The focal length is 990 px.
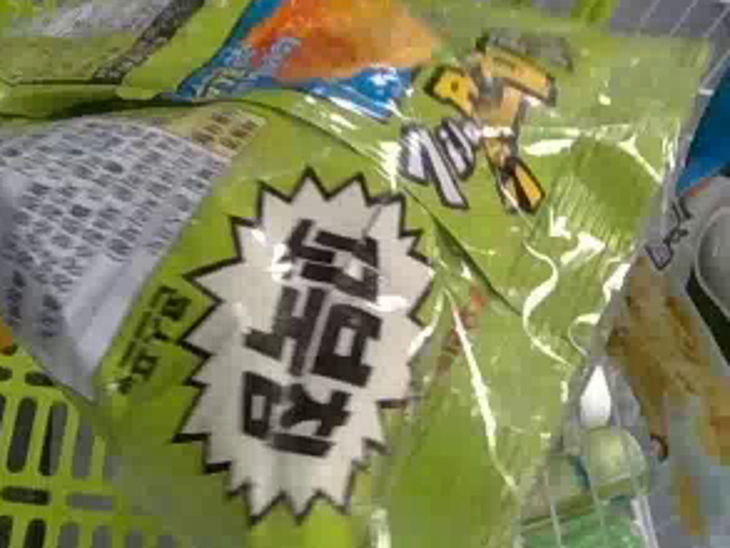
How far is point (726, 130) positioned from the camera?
485 millimetres

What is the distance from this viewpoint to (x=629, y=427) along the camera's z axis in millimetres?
788

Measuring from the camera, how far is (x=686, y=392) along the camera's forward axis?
481 mm

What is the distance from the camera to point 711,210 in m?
0.476

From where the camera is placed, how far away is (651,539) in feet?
2.404
